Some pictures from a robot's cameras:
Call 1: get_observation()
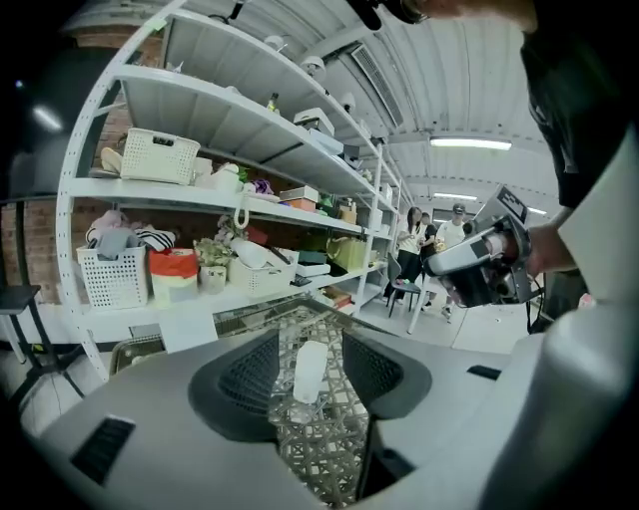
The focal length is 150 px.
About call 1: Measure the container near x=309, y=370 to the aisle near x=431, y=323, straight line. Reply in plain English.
6.9 feet or so.
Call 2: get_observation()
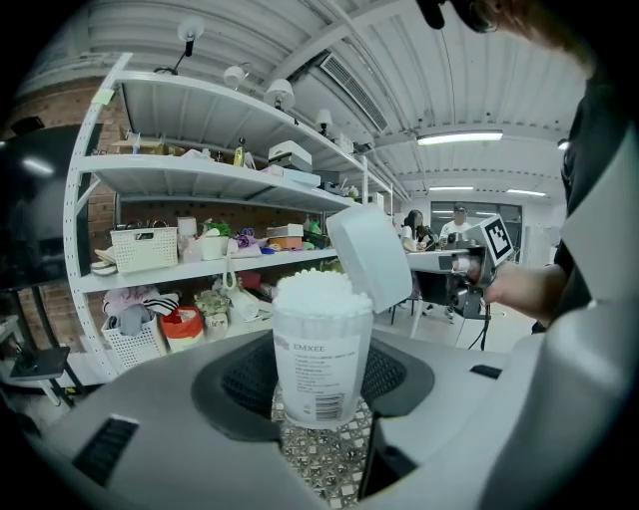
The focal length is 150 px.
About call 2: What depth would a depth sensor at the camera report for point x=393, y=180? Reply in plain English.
Its depth is about 10.0 feet.
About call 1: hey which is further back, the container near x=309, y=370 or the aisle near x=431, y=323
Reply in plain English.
The aisle is farther.
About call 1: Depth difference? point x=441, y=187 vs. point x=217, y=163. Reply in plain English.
My estimate is 7.8 feet.
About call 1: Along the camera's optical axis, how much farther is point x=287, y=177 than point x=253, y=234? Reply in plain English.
Just about 1.5 feet.
